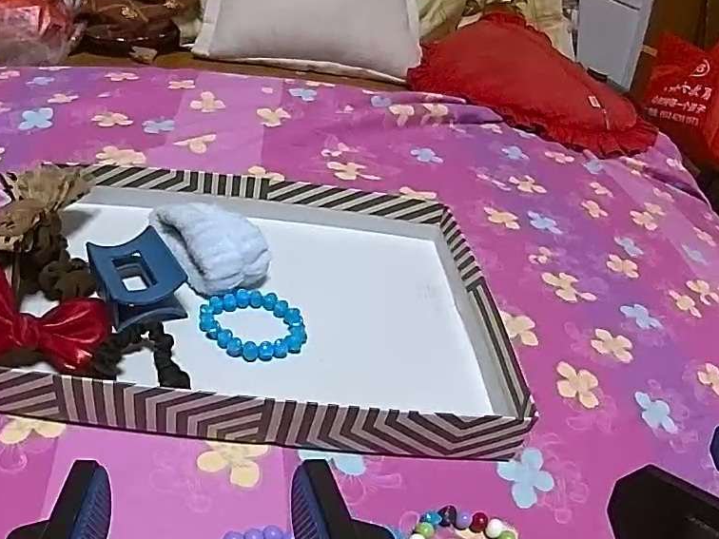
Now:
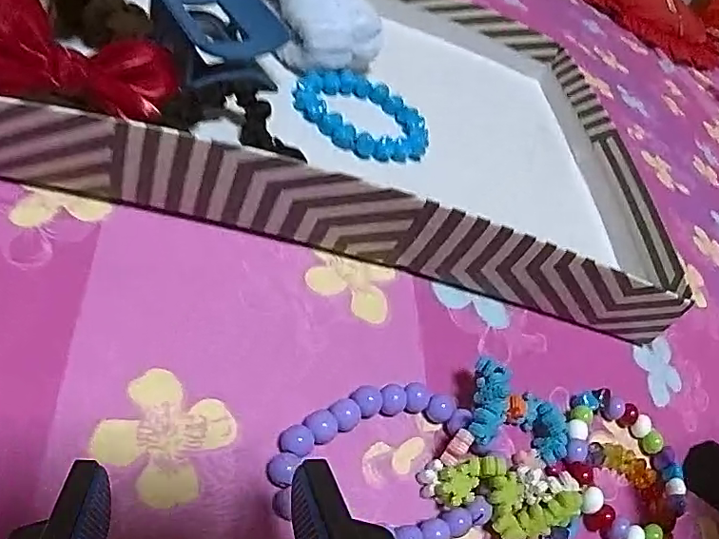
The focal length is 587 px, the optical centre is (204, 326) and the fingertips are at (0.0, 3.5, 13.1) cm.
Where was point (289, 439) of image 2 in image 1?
out of view
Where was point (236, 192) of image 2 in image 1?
[139, 412]
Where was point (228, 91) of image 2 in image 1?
[142, 330]
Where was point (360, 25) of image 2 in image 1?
[247, 249]
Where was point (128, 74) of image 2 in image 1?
[70, 328]
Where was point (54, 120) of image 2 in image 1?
[18, 375]
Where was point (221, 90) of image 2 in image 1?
[136, 330]
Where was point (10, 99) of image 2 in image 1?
out of view
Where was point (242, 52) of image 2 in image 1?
[151, 297]
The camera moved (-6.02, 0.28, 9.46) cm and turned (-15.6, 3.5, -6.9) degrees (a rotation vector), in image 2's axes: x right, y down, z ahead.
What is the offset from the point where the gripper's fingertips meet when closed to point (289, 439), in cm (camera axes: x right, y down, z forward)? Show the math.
Same point in image 1: out of view, so can't triangulate
Depth by eye ≈ 16.2 cm
Right of the camera = (x − centre x) × depth / focal length = (289 − 204) × 16.2 / 587 = 2.3 cm
Down from the camera = (y − centre y) × depth / focal length = (439 − 326) × 16.2 / 587 = 3.1 cm
Offset = (right, down, depth) − fingertips = (2.3, 3.1, 16.2) − (0.0, 3.5, 13.1) = (2.3, -0.4, 3.1) cm
Between the fingers? no
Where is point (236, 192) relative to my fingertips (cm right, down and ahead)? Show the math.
Same point in image 1: (139, 412)
Lens distortion: small
With the camera's turn undone = (139, 412) rotated by (15.6, -3.5, 6.9) degrees = (102, 241)
Shift in x = 102 − 236 = -134 px
Pixels from centre = 102 − 204 = -102 px
Depth = (focal length × move right − pixels from centre × move ahead) / shift = (587 × (-6.02) − (-102) × 9.46) / (-134) = (-3533.74 − (-964.92)) / (-134) = -2568.82 / (-134) = 19.2 cm
Right of the camera ≈ 1.1 cm
Down from the camera ≈ -4.5 cm
Offset = (right, down, depth) − fingertips = (1.1, -4.5, 19.2) − (0.0, 3.5, 13.1) = (1.1, -8.0, 6.1) cm
Between the fingers? no
